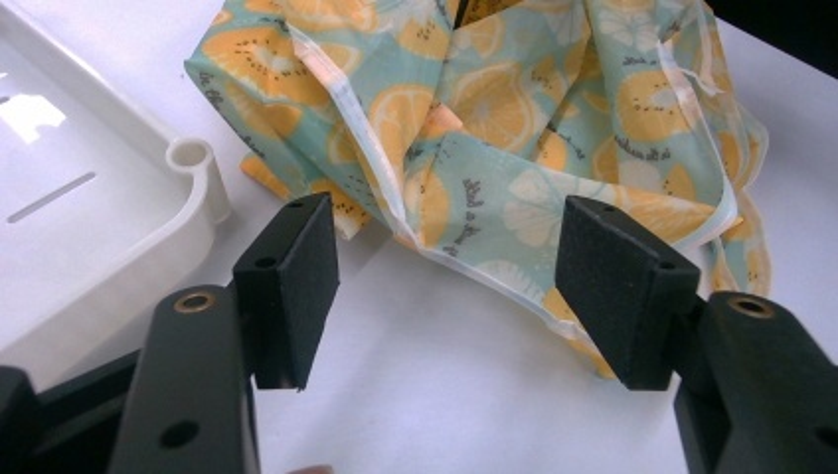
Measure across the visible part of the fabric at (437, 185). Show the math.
True span ≈ 23.5 cm
Edge pixels: (267, 185), (746, 185)
Span in pixels = 746 - 267 = 479 px
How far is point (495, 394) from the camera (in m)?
0.177
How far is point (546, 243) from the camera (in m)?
0.159
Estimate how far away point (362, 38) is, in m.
0.151
